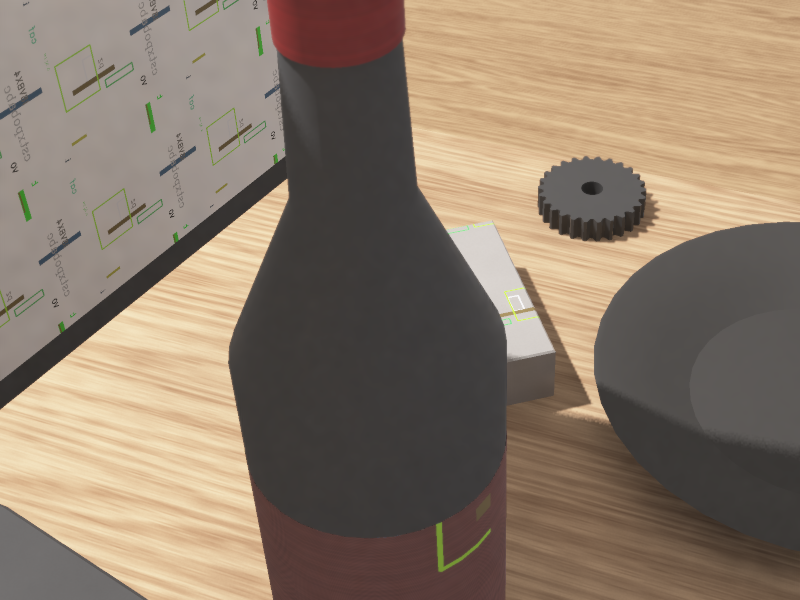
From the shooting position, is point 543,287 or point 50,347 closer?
point 50,347

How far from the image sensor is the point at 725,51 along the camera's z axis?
221.4 cm

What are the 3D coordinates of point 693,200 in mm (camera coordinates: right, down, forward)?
(153, -52, 700)

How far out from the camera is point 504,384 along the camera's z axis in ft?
1.195

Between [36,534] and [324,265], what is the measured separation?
0.910 ft

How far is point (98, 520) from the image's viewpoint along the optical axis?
56.3cm

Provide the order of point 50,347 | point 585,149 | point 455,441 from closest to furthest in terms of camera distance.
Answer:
point 455,441 < point 50,347 < point 585,149

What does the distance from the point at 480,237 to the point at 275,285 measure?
1.030ft

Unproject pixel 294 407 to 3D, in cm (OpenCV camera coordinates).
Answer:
(-2.7, 2.7, 34.0)

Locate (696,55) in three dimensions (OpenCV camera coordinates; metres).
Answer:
(0.487, -0.402, 2.210)

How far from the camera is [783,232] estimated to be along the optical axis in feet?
2.122

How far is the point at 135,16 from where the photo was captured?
0.422m

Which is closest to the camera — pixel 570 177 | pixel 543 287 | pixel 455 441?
pixel 455 441

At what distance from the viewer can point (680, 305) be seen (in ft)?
2.048

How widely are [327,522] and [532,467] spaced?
22.5 centimetres

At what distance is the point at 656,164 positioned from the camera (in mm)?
1999

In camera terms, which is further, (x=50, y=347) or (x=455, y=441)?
(x=50, y=347)

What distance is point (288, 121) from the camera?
0.308 m

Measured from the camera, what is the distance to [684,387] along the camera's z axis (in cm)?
59.6

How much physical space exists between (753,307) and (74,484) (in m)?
0.319

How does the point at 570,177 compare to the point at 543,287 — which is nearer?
the point at 543,287

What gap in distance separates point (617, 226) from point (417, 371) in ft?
1.193
